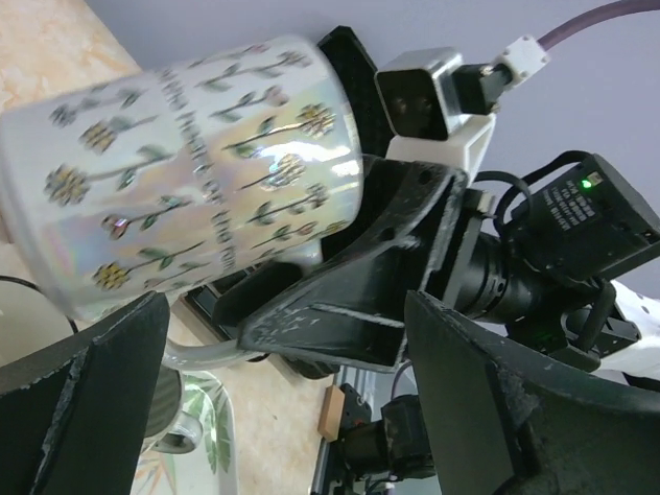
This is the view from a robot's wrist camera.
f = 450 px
Prompt: With depth measured from the camera, does `depth(the mug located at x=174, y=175) > depth(the handle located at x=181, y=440)` hold?
Response: no

Prompt: Which would a lidar pulse from the camera bounce back from later: the handle or the mug?
Response: the handle

Prompt: With y growing downward, would a filter keeping objects whose y is smaller than the y of the mug keep the handle?
Response: no

Prompt: If the image is split into two equal columns numbered 0 and 1 from the right, which holds the mug, column 0 or column 1?
Response: column 1

